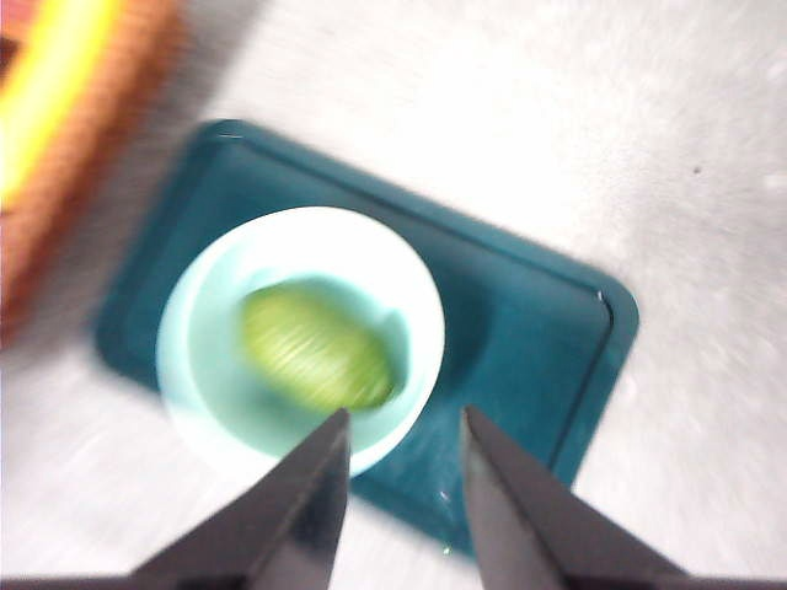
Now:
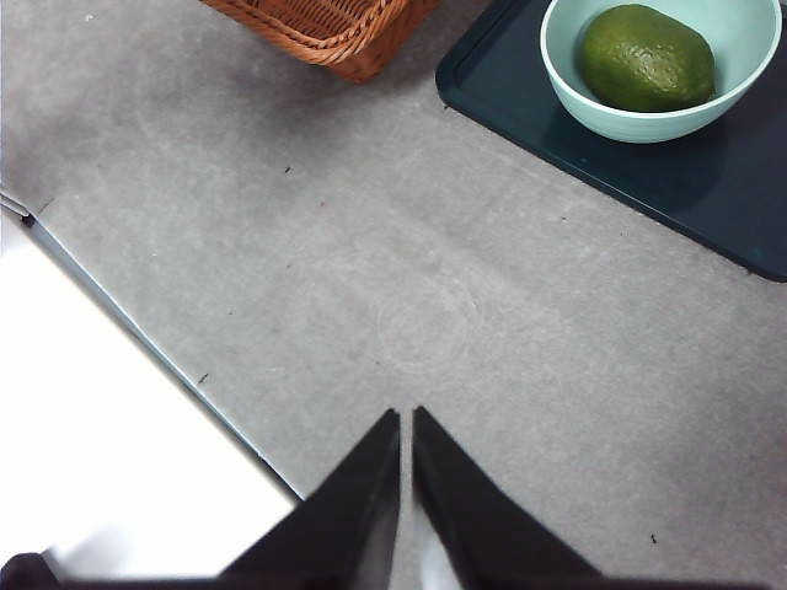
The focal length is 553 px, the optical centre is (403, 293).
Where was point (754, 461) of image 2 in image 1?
out of view
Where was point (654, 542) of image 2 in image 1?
out of view
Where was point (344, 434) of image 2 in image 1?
out of view
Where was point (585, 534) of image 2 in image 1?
out of view
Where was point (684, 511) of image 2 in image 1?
out of view
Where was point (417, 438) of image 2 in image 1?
on the gripper
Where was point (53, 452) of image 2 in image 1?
out of view
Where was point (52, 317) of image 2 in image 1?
out of view
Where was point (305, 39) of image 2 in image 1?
out of view
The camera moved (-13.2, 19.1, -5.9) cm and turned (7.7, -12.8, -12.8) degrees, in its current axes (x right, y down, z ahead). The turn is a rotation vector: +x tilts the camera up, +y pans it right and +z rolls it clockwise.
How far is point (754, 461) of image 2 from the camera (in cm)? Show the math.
In image 1: out of view, so can't triangulate
Depth by eye ≈ 26.9 cm
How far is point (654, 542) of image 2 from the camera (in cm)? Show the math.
In image 1: out of view, so can't triangulate
Depth by eye ≈ 26.8 cm
